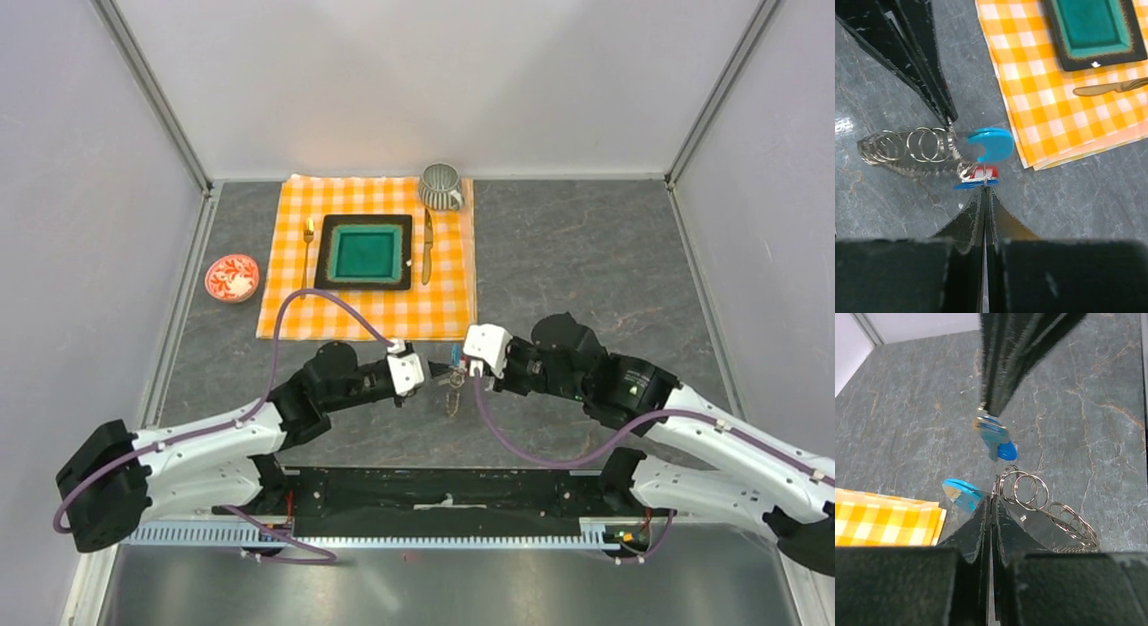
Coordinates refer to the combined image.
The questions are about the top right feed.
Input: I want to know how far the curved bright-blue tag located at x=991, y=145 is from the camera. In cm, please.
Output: It's 20.5 cm away.
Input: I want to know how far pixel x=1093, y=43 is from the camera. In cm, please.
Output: It's 44.7 cm away.
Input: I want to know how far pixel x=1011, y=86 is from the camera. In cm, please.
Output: It's 38.4 cm away.
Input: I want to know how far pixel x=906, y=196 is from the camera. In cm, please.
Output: It's 31.9 cm away.
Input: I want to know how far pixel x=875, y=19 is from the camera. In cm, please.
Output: It's 10.6 cm away.
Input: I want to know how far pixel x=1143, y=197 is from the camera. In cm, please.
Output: It's 46.4 cm away.
